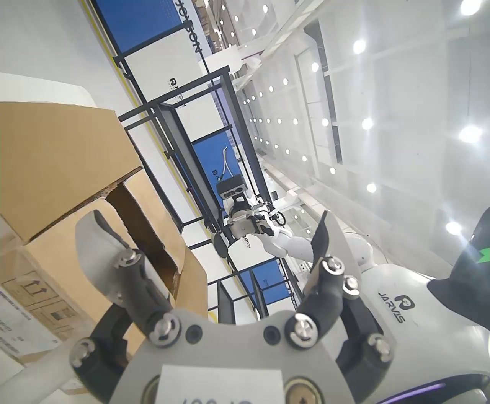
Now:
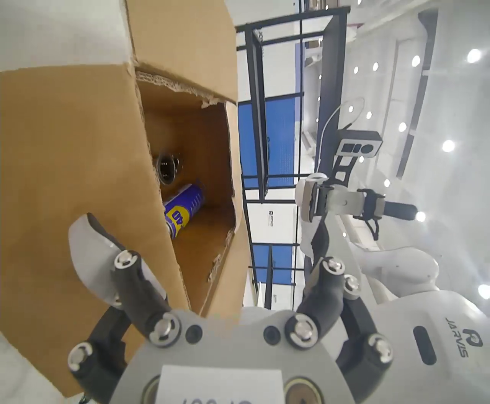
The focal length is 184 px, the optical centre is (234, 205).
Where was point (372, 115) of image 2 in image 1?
[298, 120]
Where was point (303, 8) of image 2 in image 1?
[207, 56]
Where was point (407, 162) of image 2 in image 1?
[341, 148]
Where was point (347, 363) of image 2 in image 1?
on the gripper
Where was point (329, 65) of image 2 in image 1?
[233, 109]
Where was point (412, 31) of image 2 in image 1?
[303, 44]
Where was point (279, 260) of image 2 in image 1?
[270, 275]
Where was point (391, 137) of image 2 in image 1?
[319, 133]
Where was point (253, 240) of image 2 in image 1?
[239, 266]
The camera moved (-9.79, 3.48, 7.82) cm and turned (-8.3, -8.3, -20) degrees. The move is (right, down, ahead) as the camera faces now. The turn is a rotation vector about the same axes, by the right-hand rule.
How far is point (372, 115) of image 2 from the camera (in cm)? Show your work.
In image 1: (298, 120)
Lens distortion: too large to triangulate
Estimated depth ≈ 488.5 cm
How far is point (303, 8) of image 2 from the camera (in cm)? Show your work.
In image 1: (207, 56)
Lens distortion: too large to triangulate
Estimated depth ≈ 208.2 cm
